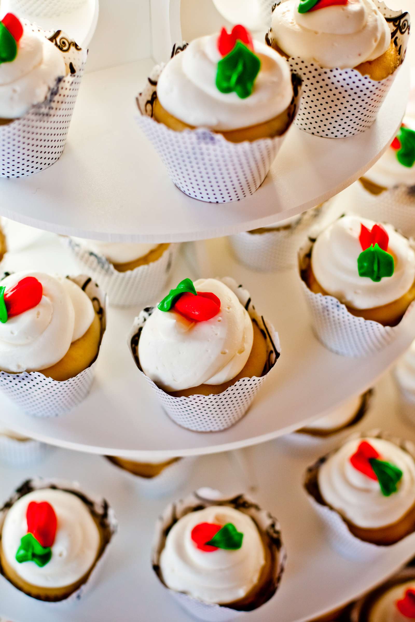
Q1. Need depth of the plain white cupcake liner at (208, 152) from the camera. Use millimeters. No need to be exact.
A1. The plain white cupcake liner at (208, 152) sits about 384 mm away.

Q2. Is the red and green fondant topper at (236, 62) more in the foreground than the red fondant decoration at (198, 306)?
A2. Yes

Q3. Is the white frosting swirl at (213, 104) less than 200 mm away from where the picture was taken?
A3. No

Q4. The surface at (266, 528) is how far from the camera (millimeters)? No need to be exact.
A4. About 540 mm.

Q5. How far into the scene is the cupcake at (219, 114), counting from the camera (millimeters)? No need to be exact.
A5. The cupcake at (219, 114) sits about 380 mm away.

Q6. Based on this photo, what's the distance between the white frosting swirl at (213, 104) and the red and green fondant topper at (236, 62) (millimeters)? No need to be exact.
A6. Estimated: 21 mm.

